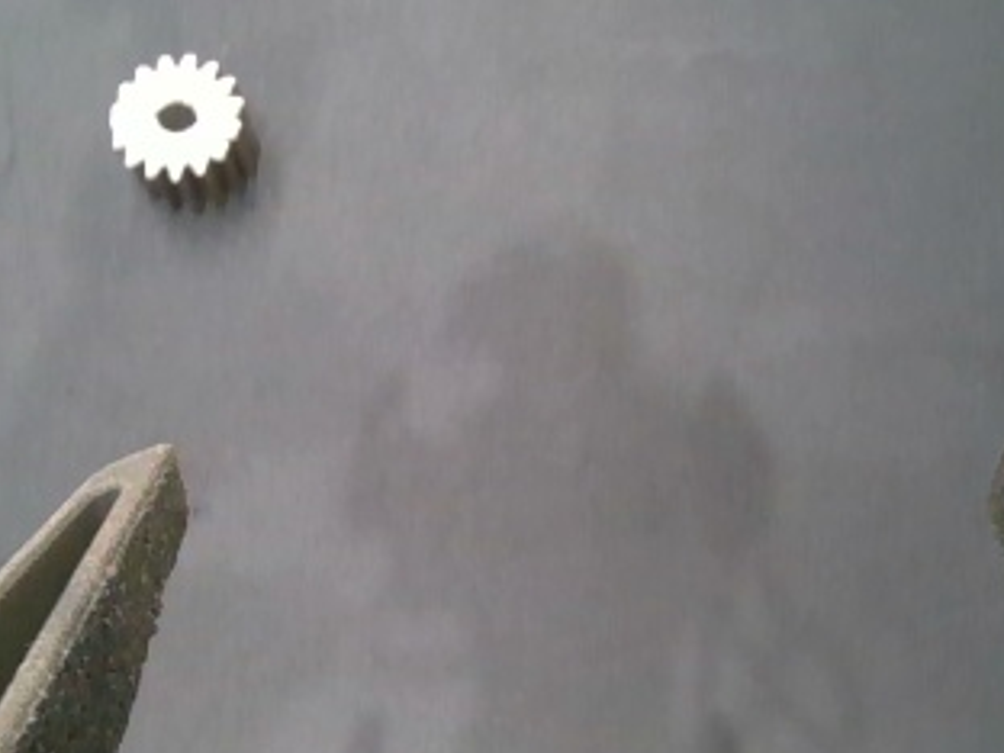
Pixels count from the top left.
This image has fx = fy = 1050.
How far into the scene is the smaller gear at (x=188, y=143), counting from the camera?
It's 13.1 inches away.
Please work out how wide the smaller gear at (x=188, y=143) is.
Around 1.6 inches, I'd say.
